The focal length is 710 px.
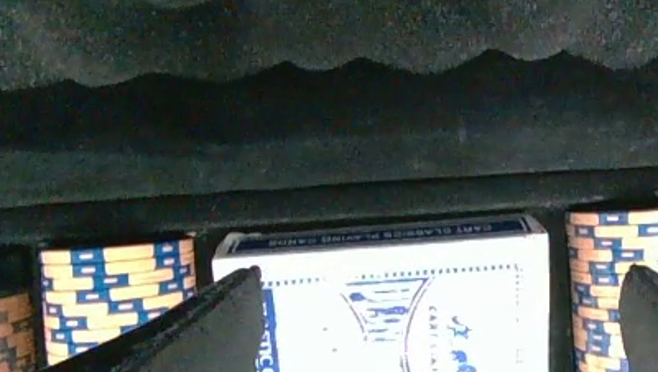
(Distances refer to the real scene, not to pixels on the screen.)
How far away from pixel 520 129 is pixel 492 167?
0.042 ft

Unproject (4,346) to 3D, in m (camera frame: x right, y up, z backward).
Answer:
(-0.085, -0.043, -0.204)

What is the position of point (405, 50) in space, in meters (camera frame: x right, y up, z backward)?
(0.019, 0.032, -0.170)

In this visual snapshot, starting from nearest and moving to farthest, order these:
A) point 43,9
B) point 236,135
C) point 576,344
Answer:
point 43,9 → point 236,135 → point 576,344

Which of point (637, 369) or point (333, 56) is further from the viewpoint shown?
point (333, 56)

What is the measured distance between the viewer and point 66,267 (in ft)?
0.64

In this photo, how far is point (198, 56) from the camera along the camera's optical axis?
0.17 metres

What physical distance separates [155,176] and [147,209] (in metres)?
0.02

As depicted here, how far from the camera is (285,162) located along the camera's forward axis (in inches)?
7.15

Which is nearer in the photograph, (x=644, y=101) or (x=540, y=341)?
(x=644, y=101)

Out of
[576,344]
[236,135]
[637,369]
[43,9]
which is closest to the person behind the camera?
[637,369]

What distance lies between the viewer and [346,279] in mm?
202

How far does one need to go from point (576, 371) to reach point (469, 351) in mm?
33

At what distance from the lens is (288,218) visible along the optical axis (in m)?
0.20

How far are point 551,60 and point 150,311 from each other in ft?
0.40

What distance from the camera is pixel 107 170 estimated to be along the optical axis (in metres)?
0.18

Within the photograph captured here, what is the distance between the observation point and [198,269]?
0.21 metres

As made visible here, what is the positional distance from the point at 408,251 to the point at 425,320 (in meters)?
0.02

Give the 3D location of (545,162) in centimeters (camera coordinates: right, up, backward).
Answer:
(5.7, 0.6, -18.0)

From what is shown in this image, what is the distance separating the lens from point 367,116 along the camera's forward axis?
0.582 ft

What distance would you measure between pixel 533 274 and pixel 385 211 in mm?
46

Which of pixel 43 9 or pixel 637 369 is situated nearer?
pixel 637 369

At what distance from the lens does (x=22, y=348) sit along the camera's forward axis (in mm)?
209
